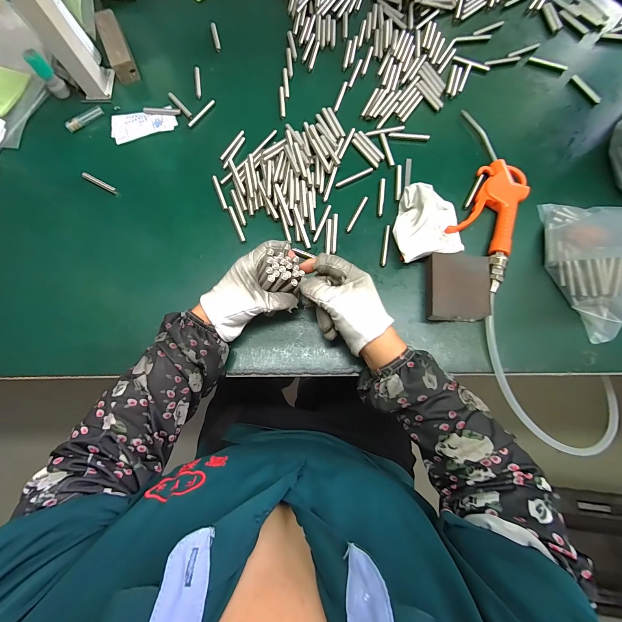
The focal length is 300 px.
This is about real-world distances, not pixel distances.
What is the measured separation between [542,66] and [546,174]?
0.703 feet

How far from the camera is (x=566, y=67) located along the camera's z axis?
483 millimetres

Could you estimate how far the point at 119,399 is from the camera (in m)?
0.295

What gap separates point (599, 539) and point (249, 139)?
1.523 meters

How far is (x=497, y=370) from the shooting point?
357 millimetres

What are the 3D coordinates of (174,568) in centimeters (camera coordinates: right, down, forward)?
(-7.1, 13.3, 15.7)

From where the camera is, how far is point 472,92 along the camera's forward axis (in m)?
0.472

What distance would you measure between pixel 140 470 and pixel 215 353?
127 millimetres

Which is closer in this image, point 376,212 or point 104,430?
point 104,430

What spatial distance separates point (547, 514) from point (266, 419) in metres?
0.436

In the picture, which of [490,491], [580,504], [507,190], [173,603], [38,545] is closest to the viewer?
[173,603]

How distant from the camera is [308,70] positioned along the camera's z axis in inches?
19.35

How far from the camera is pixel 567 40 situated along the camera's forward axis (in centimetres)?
49.9

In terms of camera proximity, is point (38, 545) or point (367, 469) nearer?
point (38, 545)

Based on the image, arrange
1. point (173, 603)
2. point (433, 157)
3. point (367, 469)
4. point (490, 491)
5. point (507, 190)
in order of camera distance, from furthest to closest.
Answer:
point (433, 157), point (507, 190), point (367, 469), point (490, 491), point (173, 603)

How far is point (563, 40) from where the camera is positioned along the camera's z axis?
499 millimetres

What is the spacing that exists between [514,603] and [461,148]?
0.504m

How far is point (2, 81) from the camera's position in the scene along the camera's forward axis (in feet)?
1.572

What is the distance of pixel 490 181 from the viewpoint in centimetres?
40.9

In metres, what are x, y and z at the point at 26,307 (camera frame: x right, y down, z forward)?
(-0.386, -0.005, 0.410)

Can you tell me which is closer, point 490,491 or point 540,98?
point 490,491

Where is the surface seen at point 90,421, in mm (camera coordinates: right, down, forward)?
(-211, 106, 290)

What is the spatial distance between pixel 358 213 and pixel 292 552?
37.4cm
